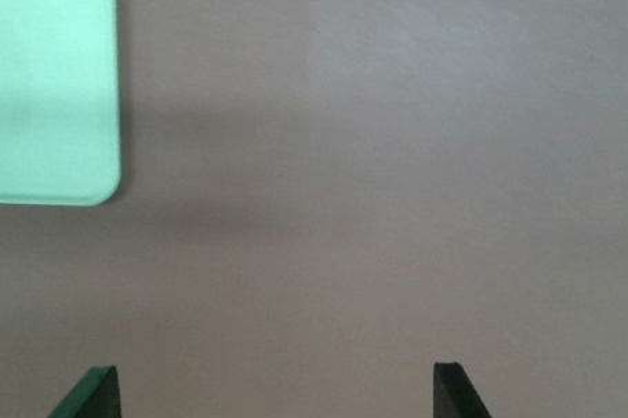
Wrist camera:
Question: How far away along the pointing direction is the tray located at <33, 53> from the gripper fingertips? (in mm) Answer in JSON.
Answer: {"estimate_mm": 339}

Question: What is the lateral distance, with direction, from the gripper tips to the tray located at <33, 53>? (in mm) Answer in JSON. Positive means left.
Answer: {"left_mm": 240}

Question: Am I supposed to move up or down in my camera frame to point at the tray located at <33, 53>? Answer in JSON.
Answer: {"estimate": "up"}

